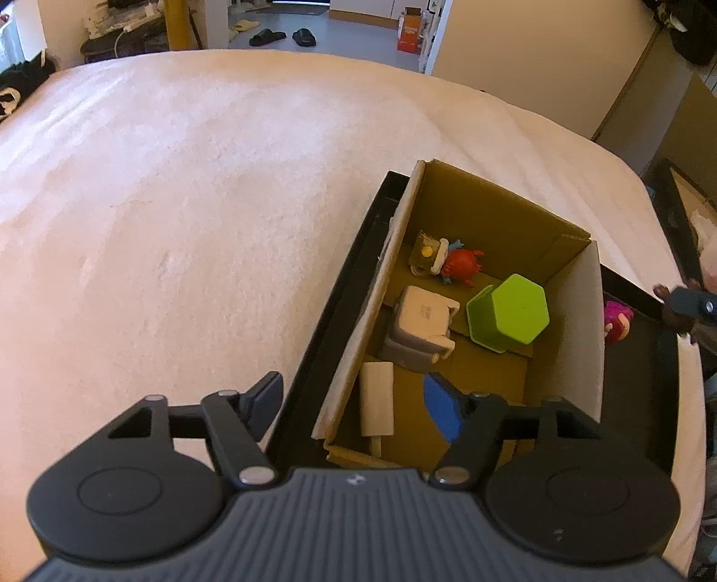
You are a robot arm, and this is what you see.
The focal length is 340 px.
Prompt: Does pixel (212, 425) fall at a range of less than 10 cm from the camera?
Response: Yes

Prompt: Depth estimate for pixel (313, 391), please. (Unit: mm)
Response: About 229 mm

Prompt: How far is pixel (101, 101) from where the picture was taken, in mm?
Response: About 419 mm

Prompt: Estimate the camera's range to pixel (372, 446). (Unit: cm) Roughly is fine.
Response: About 20 cm

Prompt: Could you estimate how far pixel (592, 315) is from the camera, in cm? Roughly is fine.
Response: About 19 cm

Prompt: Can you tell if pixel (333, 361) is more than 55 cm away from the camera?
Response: No

